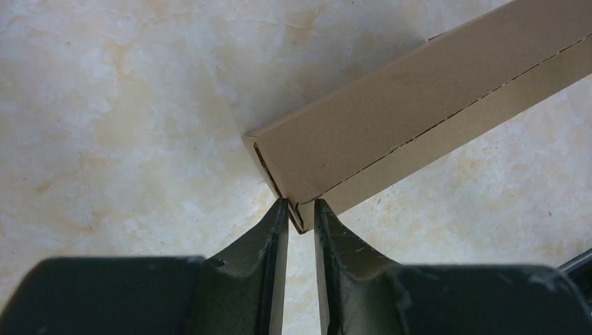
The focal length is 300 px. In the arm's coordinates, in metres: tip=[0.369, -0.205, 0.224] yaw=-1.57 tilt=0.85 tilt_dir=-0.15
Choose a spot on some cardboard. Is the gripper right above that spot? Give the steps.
Cardboard: pixel (303, 153)
Going straight down, the gripper lands at: (299, 205)
Offset right in the picture ≈ 0.004 m
Offset up in the picture ≈ 0.027 m
Picture right, in the arm's axes = (cos(yaw), sin(yaw)) = (cos(-1.57), sin(-1.57)) = (0.001, -1.000)
Picture up, in the arm's axes = (-sin(yaw), cos(yaw)) = (1.000, 0.001)
Move = offset right × picture right + offset up × picture up = 0.004 × (0.001, -1.000) + 0.027 × (1.000, 0.001) = (0.027, -0.004) m
Goal = tip + move = (0.369, -0.205) + (0.027, -0.004) = (0.396, -0.209) m
Length of the move = √(0.027² + (-0.004)²) = 0.027 m
Lined up (within 0.02 m)? 0.027 ≥ 0.02, so no
